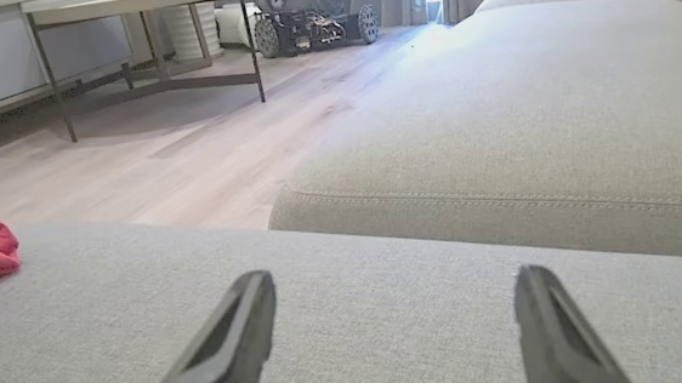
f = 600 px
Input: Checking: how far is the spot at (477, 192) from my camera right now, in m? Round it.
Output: 0.56 m.
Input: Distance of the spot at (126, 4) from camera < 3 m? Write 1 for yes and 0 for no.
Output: 1
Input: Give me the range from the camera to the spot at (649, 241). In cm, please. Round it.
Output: It's 50 cm away.
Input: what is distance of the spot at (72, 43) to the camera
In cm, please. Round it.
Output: The depth is 268 cm.
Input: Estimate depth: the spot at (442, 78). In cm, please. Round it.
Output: Roughly 87 cm from the viewpoint.
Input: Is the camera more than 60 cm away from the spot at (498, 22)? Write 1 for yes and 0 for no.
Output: 1
